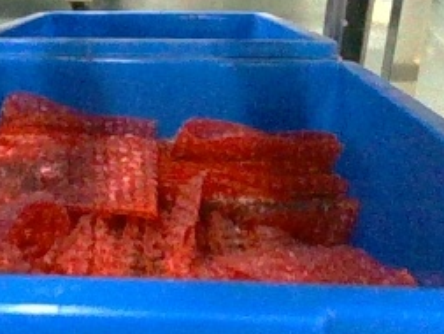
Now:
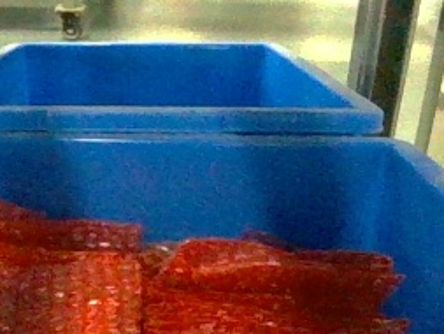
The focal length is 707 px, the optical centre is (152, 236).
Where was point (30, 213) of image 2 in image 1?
[74, 111]
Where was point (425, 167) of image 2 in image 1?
[368, 78]
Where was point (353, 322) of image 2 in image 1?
[308, 178]
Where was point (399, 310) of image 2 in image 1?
[342, 174]
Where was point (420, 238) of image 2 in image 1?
[356, 120]
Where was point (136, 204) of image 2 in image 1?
[151, 111]
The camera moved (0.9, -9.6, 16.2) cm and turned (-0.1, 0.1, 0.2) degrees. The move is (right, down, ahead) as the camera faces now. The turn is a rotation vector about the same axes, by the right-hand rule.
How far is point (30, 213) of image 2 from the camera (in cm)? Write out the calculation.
Match in image 1: (74, 111)
Lens distortion: small
With the camera's turn undone = (74, 111) rotated by (0.1, -0.1, -0.2) degrees = (72, 110)
Shift in y = 110 − 213 = -103 px
Pixels from centre = 110 − 236 = -126 px
Depth = (focal length × move down − pixels from centre × move ahead) / shift = (707 × (-9.6) − (-126) × 16.2) / (-103) = (-6787.2 − (-2041.2)) / (-103) = -4746 / (-103) = 46.1 cm
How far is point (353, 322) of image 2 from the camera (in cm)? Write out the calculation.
Match in image 1: (308, 178)
Lens distortion: small
With the camera's turn undone = (308, 178) rotated by (0.1, -0.1, -0.2) degrees = (307, 176)
Shift in y = 176 − 322 = -146 px
Pixels from centre = 176 − 236 = -60 px
Depth = (focal length × move down − pixels from centre × move ahead) / shift = (707 × (-9.6) − (-60) × 16.2) / (-146) = (-6787.2 − (-972)) / (-146) = -5815.2 / (-146) = 39.8 cm
